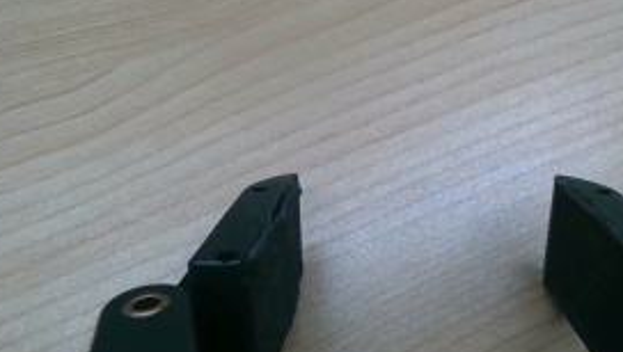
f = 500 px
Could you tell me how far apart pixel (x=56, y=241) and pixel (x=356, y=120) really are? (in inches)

3.0 inches

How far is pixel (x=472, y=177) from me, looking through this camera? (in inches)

4.6 inches

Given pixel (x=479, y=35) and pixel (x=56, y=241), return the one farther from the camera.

pixel (x=479, y=35)

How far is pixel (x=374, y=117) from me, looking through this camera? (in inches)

5.1 inches

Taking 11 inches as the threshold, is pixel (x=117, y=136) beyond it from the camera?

no

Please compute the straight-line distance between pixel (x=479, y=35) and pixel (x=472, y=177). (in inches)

2.0 inches

